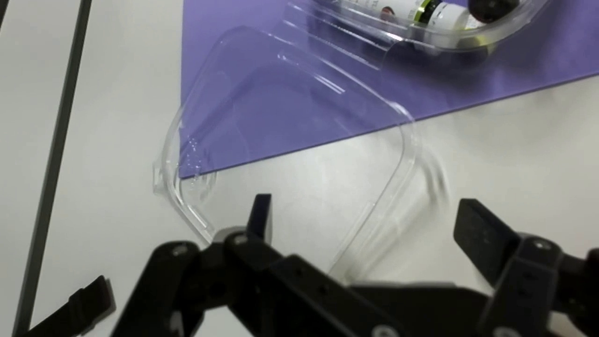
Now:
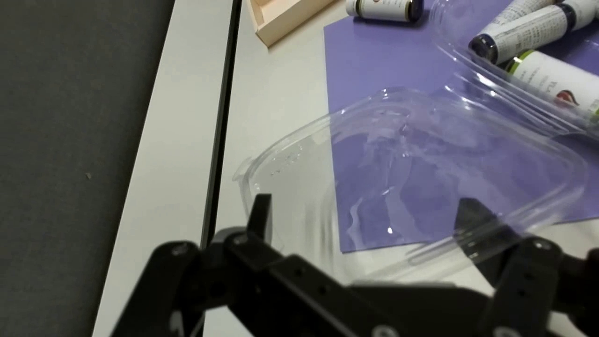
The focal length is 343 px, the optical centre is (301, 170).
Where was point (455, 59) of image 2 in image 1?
out of view
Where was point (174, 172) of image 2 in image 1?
[20, 111]
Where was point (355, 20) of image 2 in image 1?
out of view
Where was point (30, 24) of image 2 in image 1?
out of view
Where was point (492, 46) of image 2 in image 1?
out of view
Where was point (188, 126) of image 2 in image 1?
[38, 60]
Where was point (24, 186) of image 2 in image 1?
out of view
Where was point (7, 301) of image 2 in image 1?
out of view
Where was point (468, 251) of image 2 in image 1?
on the gripper
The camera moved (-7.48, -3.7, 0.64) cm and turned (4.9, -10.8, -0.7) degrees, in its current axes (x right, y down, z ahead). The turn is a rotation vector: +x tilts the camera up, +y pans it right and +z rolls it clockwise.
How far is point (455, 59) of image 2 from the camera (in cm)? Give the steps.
Same point in image 1: out of view, so can't triangulate
Depth by eye ≈ 29.0 cm
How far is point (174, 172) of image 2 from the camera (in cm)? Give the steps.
Same point in image 1: (20, 111)
Lens distortion: small
With the camera's turn undone = (20, 111) rotated by (-4.9, 10.8, 0.7) degrees = (117, 143)
Disparity in x = 117 - 174 = -57 px
Pixels from centre = 117 - 301 = -184 px
Depth = (focal length * move right - pixels from centre * move ahead) / disparity = (343 * (-7.48) - (-184) * 0.64) / (-57) = (-2565.64 - (-117.76)) / (-57) = -2447.88 / (-57) = 42.9 cm
